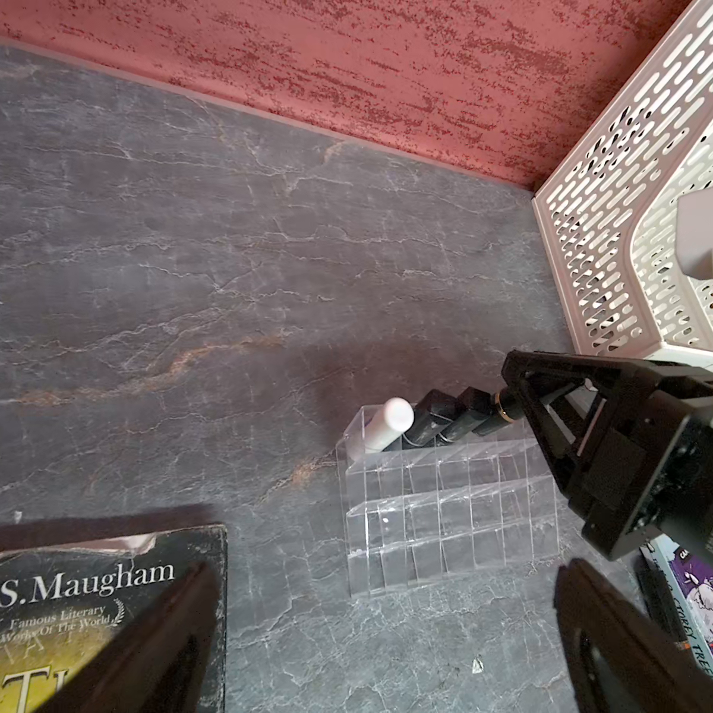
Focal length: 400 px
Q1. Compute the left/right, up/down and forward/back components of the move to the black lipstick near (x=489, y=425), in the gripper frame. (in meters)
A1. 0.064 meters to the right, then 0.062 meters down, then 0.142 meters forward

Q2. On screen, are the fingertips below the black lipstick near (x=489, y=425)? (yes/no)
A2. Yes

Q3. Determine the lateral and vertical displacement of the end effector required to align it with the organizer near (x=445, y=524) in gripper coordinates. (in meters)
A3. 0.044 meters to the right, then 0.154 meters down

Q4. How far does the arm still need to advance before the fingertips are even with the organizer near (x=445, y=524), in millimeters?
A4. 152 millimeters

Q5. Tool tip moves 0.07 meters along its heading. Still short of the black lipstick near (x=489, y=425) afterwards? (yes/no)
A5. Yes

